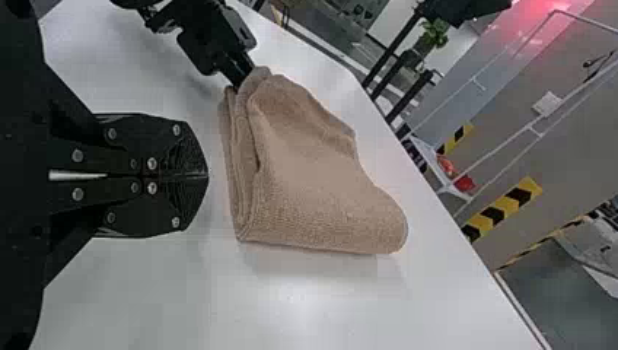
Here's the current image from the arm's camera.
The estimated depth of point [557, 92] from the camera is 1.89 metres.
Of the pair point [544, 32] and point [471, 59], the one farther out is point [471, 59].
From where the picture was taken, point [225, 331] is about 0.20 metres away.
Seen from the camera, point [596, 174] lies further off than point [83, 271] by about 1.71 metres.
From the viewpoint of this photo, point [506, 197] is 1.95 metres away.
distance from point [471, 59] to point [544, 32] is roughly 0.48 metres
